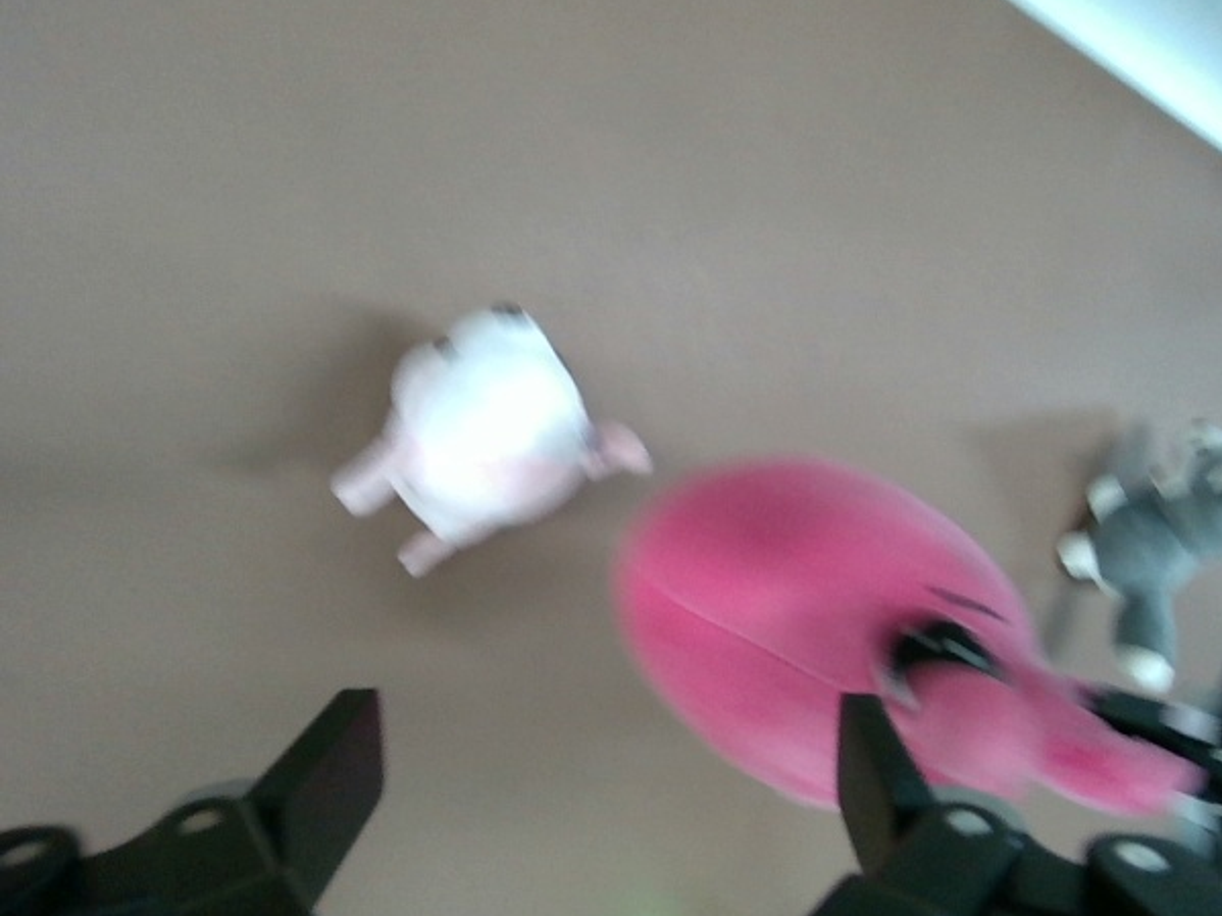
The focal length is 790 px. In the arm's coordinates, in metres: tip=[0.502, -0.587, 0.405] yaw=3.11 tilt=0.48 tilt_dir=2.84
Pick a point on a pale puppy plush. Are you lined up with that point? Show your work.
Pale puppy plush: at (482, 435)
Going straight down, the gripper lands at: (404, 475)
Error right in the image ≈ 0.036 m
Error up in the image ≈ 0.019 m
Image right, in the arm's axes = (cos(yaw), sin(yaw)) = (cos(3.11), sin(3.11)) = (-1.000, 0.032)
Image up, in the arm's axes = (-sin(yaw), cos(yaw)) = (-0.032, -1.000)
Move = error right × image right + error up × image up = 0.036 × (-1.000, 0.032) + 0.019 × (-0.032, -1.000) = (-0.037, -0.018) m
Target = tip + move = (0.502, -0.587) + (-0.037, -0.018) = (0.465, -0.605) m
Length of the move = √((-0.037)² + (-0.018)²) = 0.041 m
Lined up (within 0.02 m)? 0.041 ≥ 0.02, so no
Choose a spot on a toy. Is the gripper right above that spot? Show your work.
Toy: at (815, 629)
Going straight down, the gripper lands at: (404, 475)
Error right in the image ≈ 0.136 m
Error up in the image ≈ -0.050 m
Image right, in the arm's axes = (cos(yaw), sin(yaw)) = (cos(3.11), sin(3.11)) = (-1.000, 0.032)
Image up, in the arm's axes = (-sin(yaw), cos(yaw)) = (-0.032, -1.000)
Move = error right × image right + error up × image up = 0.136 × (-1.000, 0.032) + (-0.050) × (-0.032, -1.000) = (-0.134, 0.054) m
Target = tip + move = (0.502, -0.587) + (-0.134, 0.054) = (0.368, -0.533) m
Length of the move = √((-0.134)² + 0.054²) = 0.144 m
Lined up (within 0.02 m)? 0.144 ≥ 0.02, so no
